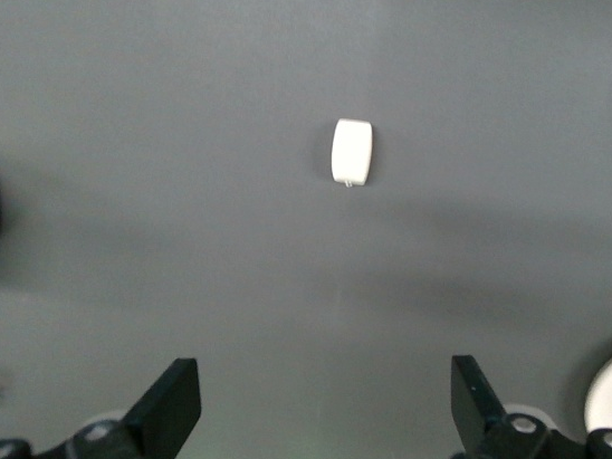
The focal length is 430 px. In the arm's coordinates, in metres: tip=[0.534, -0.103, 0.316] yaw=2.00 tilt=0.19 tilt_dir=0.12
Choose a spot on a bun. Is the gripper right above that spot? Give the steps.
Bun: pixel (353, 152)
Where the gripper would land: (360, 200)
Gap right in the image ≈ -0.005 m
Gap up in the image ≈ 0.056 m
Image right, in the arm's axes = (cos(yaw), sin(yaw)) = (cos(2.00), sin(2.00)) = (-0.416, 0.909)
Image up, in the arm's axes = (-sin(yaw), cos(yaw)) = (-0.909, -0.416)
Move = gap right × image right + gap up × image up = -0.005 × (-0.416, 0.909) + 0.056 × (-0.909, -0.416) = (-0.049, -0.028) m
New position = tip + move = (0.534, -0.103) + (-0.049, -0.028) = (0.485, -0.131) m
Distance to move = √((-0.049)² + (-0.028)²) = 0.056 m
Lined up (within 0.02 m)? 0.056 ≥ 0.02, so no
